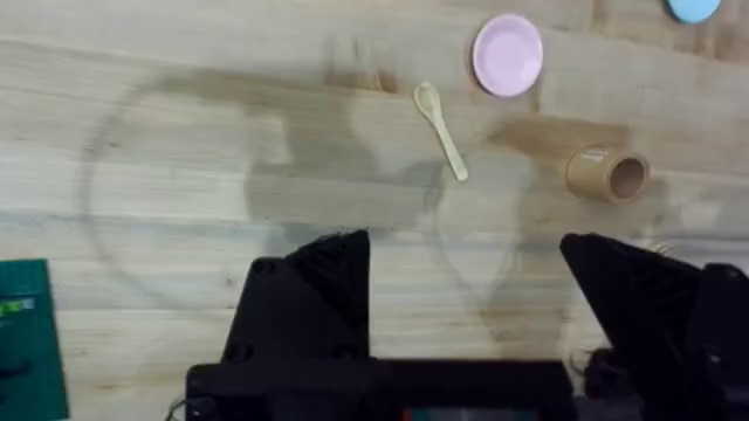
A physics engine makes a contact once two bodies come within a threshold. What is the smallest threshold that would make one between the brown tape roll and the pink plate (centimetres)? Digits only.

9.6

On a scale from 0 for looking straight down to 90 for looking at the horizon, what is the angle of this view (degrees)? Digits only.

20

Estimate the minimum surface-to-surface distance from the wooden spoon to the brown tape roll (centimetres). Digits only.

11.9

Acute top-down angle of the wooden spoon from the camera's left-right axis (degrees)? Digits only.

58

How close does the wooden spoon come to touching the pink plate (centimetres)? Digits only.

4.1

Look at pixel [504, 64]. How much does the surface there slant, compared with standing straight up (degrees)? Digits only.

87

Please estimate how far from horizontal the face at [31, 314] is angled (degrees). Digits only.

3

